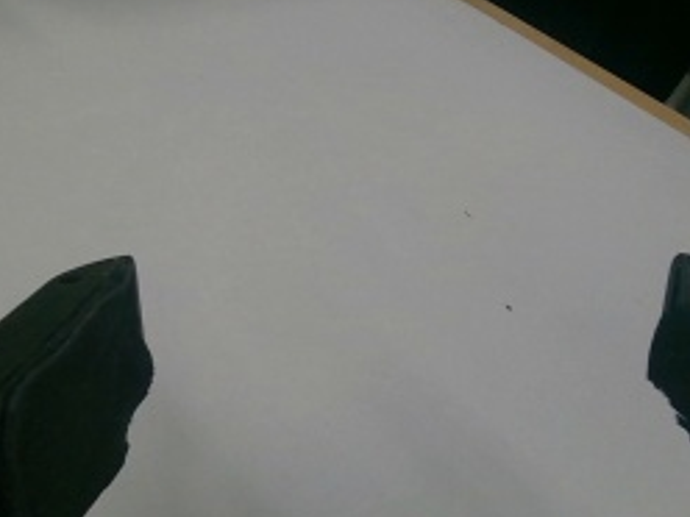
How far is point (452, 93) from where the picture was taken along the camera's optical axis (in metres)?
0.342

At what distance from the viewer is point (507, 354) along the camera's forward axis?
20.7cm

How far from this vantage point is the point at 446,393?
0.618ft

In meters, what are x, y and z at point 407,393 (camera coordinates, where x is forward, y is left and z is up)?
(0.184, -0.019, -0.041)

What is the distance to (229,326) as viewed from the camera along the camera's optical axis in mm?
182

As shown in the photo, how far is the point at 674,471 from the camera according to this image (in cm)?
19.2

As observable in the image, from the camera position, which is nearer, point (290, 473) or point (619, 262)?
point (290, 473)

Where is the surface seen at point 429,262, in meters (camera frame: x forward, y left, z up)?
(0.230, -0.032, -0.001)

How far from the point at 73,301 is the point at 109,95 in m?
0.194

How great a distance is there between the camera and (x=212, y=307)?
18.5cm

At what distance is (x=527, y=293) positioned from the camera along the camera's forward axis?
0.767ft

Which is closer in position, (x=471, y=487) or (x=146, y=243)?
(x=471, y=487)

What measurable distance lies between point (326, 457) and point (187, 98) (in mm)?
170

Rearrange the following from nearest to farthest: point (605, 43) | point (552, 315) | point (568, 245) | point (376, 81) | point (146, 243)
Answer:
1. point (146, 243)
2. point (552, 315)
3. point (568, 245)
4. point (376, 81)
5. point (605, 43)

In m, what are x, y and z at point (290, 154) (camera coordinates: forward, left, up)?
(0.254, 0.023, 0.044)

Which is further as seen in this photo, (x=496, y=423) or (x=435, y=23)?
(x=435, y=23)

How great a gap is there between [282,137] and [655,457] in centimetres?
18.4

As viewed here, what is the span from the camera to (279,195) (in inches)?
9.14

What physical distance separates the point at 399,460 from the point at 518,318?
8.1 cm

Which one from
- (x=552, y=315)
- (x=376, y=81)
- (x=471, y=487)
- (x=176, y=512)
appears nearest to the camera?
(x=176, y=512)

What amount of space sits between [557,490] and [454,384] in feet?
0.136

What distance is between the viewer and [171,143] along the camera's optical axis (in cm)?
23.6

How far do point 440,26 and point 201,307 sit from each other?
0.310 m
